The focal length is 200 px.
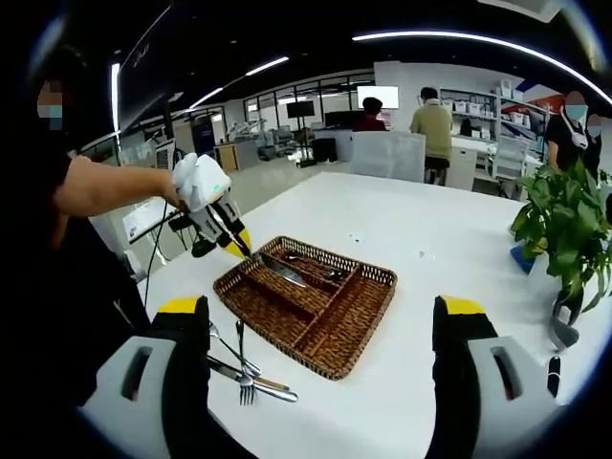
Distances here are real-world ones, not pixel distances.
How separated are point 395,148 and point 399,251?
719mm

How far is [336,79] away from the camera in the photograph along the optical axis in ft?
16.072

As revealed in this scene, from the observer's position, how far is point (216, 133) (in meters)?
5.642

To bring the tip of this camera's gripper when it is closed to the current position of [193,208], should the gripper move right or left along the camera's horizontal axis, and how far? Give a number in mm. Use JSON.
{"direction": "left", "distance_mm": 185}

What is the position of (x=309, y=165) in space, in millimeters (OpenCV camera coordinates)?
(-172, -1053, 4496)

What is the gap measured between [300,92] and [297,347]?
644.1 cm

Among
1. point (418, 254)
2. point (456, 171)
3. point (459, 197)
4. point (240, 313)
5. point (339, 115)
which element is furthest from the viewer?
point (339, 115)

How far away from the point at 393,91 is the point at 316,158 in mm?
2520

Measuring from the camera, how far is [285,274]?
48.1 centimetres

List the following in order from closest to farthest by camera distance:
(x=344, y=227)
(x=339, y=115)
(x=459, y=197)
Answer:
(x=344, y=227) → (x=459, y=197) → (x=339, y=115)

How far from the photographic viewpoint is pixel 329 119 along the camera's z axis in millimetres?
4713

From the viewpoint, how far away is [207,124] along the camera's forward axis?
5.347 meters

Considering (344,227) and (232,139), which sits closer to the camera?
(344,227)

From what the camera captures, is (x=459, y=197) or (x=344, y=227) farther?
(x=459, y=197)

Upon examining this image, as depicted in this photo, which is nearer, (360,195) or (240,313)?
(240,313)

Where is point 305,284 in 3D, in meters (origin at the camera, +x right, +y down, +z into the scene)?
(-0.027, 0.170, 0.454)

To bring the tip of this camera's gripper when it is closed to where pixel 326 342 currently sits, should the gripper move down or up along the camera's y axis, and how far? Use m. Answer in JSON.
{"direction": "down", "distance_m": 0.186}

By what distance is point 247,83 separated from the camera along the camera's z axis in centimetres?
509.6

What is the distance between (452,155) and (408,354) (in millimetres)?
2578

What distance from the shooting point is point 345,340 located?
31.6 cm

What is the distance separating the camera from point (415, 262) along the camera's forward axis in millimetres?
479

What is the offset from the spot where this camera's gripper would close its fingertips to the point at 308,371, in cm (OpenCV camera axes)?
(-2.6, 22.1, 14.2)

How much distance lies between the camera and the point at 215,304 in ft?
1.365

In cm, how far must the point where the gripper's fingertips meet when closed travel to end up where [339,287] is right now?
27.9

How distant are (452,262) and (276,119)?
6291mm

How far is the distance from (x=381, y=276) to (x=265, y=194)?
120.05 inches

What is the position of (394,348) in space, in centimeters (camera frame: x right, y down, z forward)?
(14.1, 24.8, 28.6)
